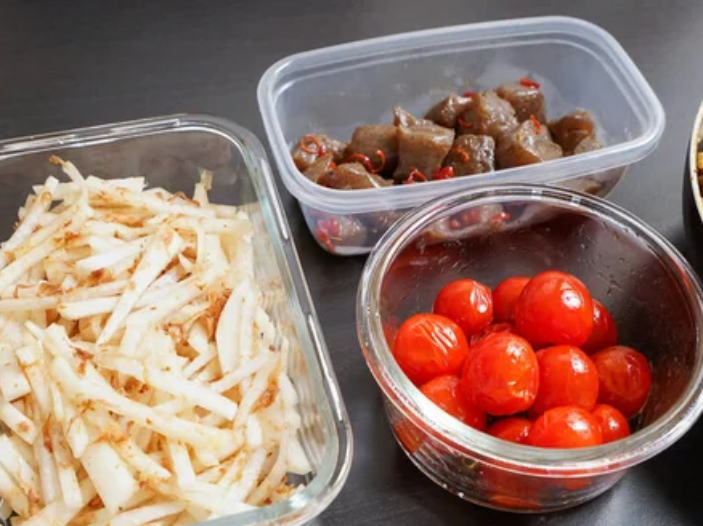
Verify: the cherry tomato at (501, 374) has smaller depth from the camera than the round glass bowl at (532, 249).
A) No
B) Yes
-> B
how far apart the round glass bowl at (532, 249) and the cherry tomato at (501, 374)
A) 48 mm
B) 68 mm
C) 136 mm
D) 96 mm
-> D
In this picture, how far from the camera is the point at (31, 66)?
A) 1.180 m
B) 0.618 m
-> B
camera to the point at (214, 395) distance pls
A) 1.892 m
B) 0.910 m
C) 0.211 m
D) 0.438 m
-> D
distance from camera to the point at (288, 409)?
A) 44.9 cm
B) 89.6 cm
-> A
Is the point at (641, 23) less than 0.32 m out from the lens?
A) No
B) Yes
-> A
